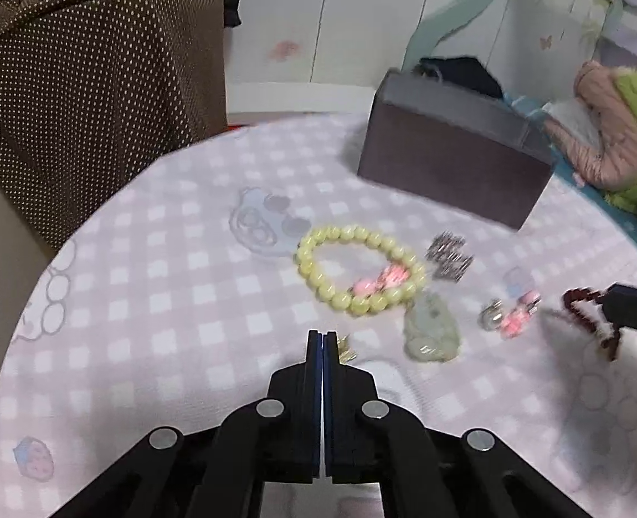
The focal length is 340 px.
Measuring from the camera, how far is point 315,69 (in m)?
1.199

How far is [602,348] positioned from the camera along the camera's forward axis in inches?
6.77

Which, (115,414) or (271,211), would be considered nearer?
(115,414)

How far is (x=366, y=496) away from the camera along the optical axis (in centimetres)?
11.4

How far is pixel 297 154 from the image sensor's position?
0.269m

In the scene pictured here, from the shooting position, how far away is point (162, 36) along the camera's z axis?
0.397m

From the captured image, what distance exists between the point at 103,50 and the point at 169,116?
0.555 ft

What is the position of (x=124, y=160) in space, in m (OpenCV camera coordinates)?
(-0.336, -0.170, 0.502)

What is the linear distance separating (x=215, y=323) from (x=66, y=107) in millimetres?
564

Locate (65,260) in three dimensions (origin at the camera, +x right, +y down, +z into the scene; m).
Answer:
(-0.159, 0.002, 0.170)

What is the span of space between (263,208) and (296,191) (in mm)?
29

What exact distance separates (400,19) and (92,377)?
143.2 centimetres

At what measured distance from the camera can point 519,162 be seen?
7.98 inches

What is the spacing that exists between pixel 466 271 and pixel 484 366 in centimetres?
6.7

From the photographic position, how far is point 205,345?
0.152m

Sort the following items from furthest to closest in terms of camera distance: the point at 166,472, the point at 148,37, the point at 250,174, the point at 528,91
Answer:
the point at 528,91 → the point at 148,37 → the point at 250,174 → the point at 166,472

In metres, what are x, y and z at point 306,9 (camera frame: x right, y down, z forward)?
(-0.046, -0.913, 1.002)

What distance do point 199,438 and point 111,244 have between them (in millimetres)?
163

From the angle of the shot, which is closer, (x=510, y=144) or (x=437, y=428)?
(x=437, y=428)

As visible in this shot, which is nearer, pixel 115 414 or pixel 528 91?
pixel 115 414

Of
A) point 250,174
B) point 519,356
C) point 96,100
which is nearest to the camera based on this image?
point 519,356

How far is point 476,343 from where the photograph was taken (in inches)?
6.71

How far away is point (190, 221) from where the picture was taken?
0.206 m
